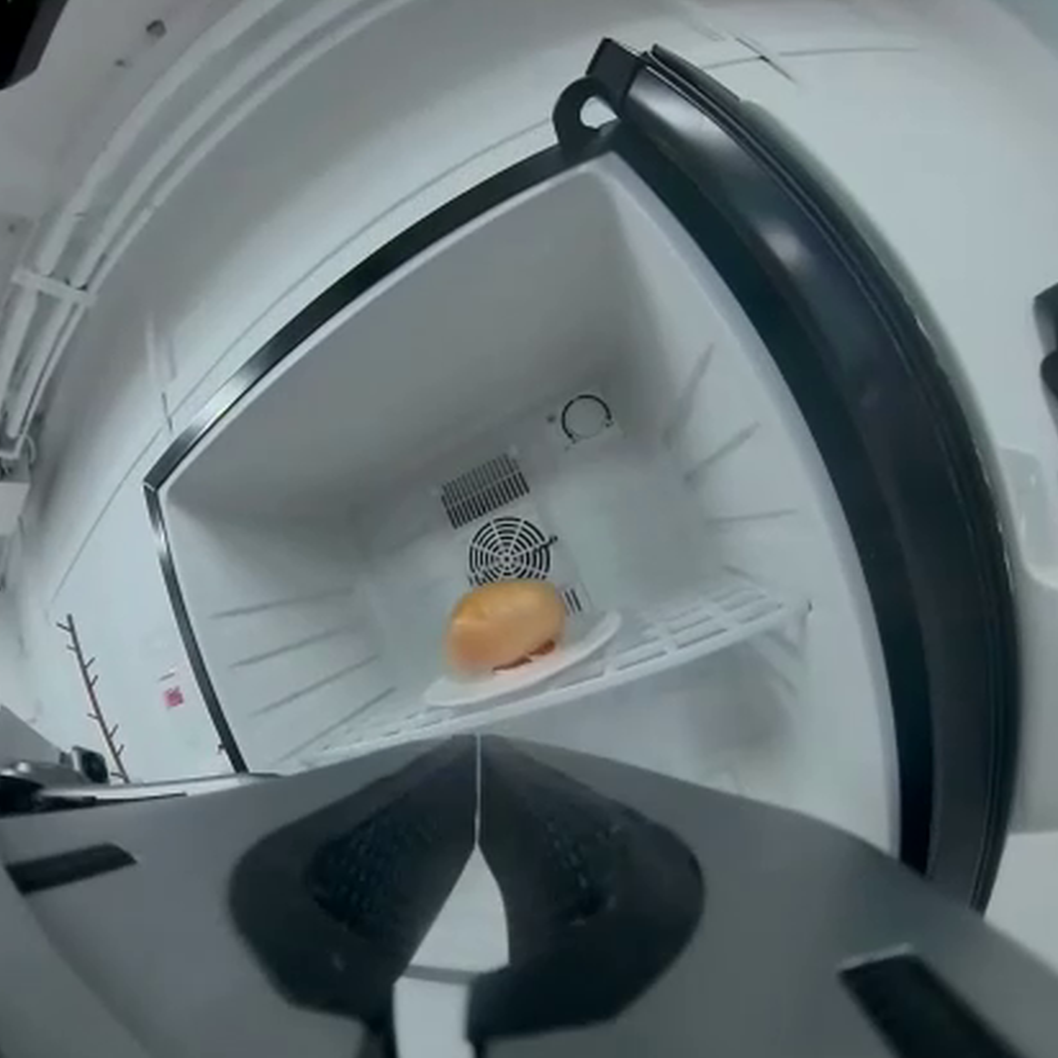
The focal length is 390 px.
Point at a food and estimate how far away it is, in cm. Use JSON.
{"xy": [512, 622], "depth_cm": 26.1}
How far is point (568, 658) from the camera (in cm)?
24.4
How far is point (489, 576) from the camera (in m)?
0.384
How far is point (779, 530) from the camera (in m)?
0.164
